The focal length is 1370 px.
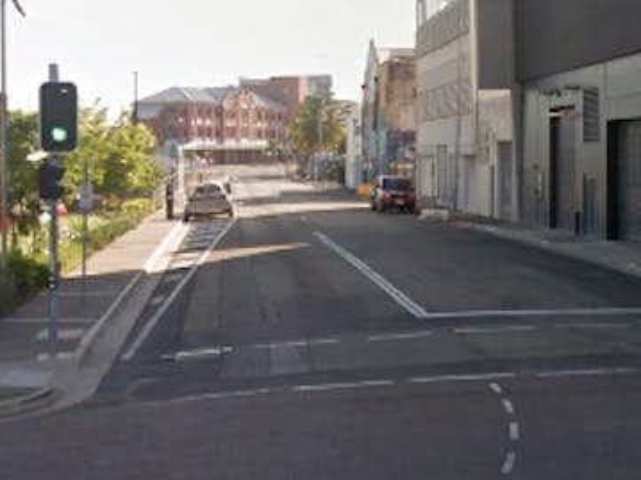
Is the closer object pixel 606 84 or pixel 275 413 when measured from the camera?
pixel 275 413

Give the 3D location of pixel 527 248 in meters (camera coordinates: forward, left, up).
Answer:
(41.42, -6.28, -0.27)

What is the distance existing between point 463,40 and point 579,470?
2171 inches

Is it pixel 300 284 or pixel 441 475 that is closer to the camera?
pixel 441 475

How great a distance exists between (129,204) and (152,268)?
105 feet

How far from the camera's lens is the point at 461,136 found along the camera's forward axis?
66444mm

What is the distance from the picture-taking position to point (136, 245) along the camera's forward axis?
46127mm

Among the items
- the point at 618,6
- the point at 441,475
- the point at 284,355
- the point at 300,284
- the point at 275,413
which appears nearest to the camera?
the point at 441,475

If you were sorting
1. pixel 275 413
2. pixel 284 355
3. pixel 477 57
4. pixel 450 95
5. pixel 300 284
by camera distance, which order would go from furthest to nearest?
pixel 450 95, pixel 477 57, pixel 300 284, pixel 284 355, pixel 275 413

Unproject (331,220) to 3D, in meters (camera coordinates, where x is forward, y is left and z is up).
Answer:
(61.34, -0.48, 0.89)

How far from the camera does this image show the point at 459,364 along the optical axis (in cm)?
1762

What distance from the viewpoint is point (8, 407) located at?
1557cm

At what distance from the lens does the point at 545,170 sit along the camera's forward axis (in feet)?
165

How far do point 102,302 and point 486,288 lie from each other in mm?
7798

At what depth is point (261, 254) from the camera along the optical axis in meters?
39.8

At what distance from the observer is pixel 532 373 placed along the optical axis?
16618 millimetres

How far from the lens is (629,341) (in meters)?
19.6

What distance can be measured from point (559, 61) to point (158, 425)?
34947mm

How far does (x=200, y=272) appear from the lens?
3470 centimetres

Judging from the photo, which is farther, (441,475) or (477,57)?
(477,57)

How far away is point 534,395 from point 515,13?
40.1m

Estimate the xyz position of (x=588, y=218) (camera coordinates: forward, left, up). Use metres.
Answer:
(44.50, -8.73, 0.70)

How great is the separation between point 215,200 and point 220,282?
107 feet
